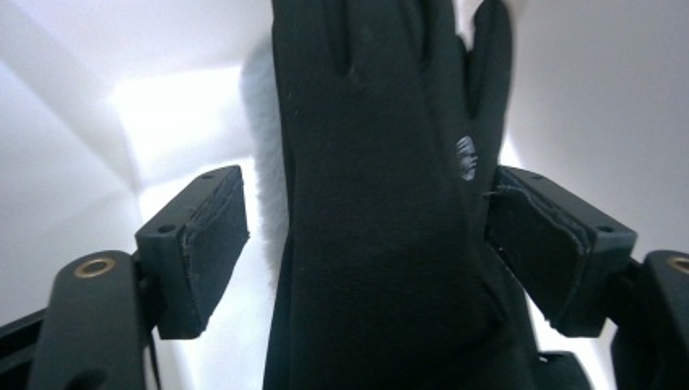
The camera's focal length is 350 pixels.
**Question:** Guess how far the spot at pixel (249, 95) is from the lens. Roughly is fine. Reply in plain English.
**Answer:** About 20 cm from the camera.

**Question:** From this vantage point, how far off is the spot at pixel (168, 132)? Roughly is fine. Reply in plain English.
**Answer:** Looks like 19 cm.

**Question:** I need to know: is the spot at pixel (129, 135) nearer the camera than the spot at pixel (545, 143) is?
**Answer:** Yes

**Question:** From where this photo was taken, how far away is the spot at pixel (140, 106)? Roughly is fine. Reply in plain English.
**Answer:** Roughly 19 cm from the viewpoint.

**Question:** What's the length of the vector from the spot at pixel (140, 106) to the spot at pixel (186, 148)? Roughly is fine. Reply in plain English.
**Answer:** Roughly 3 cm in a straight line.

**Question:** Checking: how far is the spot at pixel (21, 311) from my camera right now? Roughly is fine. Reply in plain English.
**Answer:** It's about 16 cm away.

